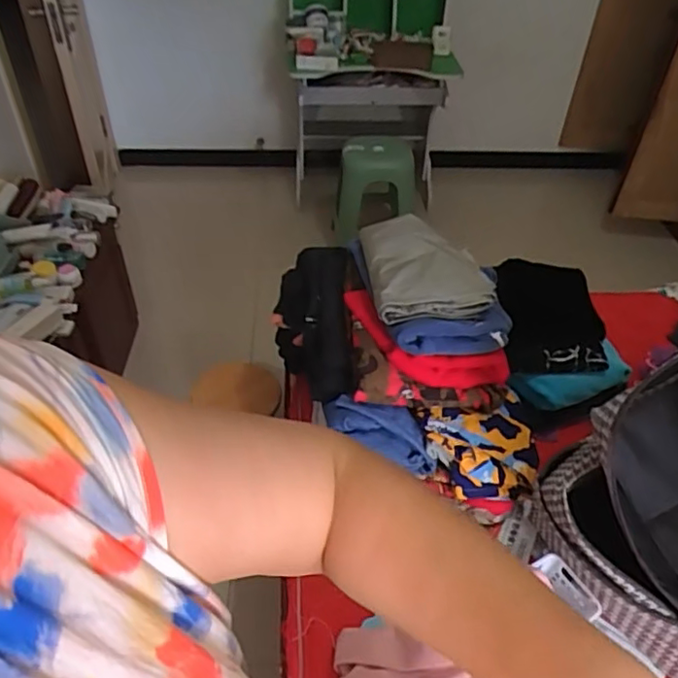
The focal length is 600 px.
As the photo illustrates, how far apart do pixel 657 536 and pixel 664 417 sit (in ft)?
0.68

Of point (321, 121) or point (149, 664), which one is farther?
point (321, 121)

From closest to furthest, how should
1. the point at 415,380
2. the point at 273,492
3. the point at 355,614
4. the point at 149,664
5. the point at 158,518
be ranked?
the point at 149,664 → the point at 158,518 → the point at 273,492 → the point at 355,614 → the point at 415,380

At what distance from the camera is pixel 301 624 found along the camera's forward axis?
3.496 ft

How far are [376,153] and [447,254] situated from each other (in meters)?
1.15

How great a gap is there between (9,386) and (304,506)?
0.621 ft

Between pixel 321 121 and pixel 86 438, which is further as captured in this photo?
pixel 321 121

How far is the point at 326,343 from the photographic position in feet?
4.50

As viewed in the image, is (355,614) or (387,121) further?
(387,121)

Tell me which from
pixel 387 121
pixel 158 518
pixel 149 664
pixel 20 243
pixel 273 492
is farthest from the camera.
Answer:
pixel 387 121

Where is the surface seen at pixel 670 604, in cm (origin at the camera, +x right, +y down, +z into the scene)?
(51.4, 41.2, 92.7)

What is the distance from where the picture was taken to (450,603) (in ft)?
1.12

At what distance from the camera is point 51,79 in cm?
230.9

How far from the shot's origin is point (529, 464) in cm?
121.1

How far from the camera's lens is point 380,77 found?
2.41m

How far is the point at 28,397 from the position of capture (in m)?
0.25

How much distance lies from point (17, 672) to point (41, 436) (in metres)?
0.08

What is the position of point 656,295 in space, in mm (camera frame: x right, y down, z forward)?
(912, -124, 1721)

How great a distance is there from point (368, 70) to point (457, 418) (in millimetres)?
1732

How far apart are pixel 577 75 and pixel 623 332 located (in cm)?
148.8

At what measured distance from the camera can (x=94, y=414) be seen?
0.27 meters

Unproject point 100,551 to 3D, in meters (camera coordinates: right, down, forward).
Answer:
(-0.100, 0.089, 0.252)

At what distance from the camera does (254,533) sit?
1.132ft
